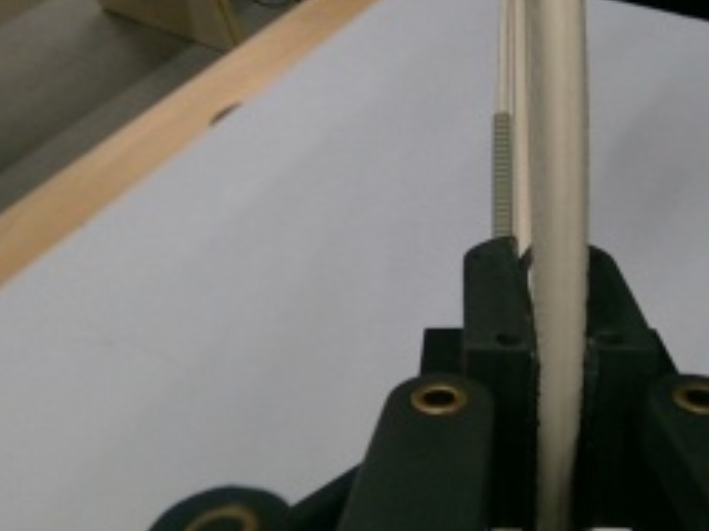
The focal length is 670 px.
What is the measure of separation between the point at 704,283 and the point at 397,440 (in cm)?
32.4

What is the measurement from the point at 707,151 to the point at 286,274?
273mm

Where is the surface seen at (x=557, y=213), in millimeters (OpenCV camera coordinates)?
(21, -5, 67)

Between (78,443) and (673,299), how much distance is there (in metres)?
0.31

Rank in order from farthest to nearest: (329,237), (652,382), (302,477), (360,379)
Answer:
1. (329,237)
2. (360,379)
3. (302,477)
4. (652,382)

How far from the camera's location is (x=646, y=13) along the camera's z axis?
503mm

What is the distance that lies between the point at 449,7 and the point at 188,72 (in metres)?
1.34

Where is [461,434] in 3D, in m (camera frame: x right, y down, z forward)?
(0.010, 0.016, 0.064)

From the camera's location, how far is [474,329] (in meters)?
0.08

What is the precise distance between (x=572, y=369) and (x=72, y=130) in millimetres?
1802

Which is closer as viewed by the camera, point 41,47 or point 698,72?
point 698,72

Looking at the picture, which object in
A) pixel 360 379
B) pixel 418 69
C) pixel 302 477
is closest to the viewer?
pixel 302 477

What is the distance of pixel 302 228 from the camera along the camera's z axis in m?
0.43

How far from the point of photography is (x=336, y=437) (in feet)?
1.07

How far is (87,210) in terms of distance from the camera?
1.697 ft

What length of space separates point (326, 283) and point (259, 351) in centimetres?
5.4

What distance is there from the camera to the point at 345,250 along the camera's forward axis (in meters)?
0.41

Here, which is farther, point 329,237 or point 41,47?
point 41,47

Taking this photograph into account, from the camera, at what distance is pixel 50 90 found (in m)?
1.85

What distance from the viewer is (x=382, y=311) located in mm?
371

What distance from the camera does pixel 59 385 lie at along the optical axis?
1.272 feet

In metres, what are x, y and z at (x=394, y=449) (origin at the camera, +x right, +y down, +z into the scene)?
(0.004, 0.017, 0.063)

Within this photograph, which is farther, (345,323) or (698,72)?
(698,72)
